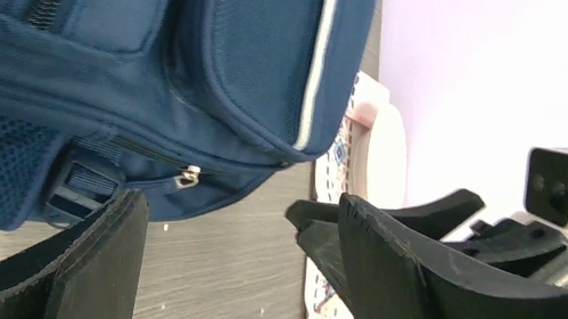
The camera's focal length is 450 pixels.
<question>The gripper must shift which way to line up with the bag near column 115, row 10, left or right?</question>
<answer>left</answer>
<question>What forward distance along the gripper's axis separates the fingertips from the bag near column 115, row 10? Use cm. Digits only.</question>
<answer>4.9</answer>
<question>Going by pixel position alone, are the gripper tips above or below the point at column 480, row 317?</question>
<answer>above</answer>
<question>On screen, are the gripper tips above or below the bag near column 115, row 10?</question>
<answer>below</answer>
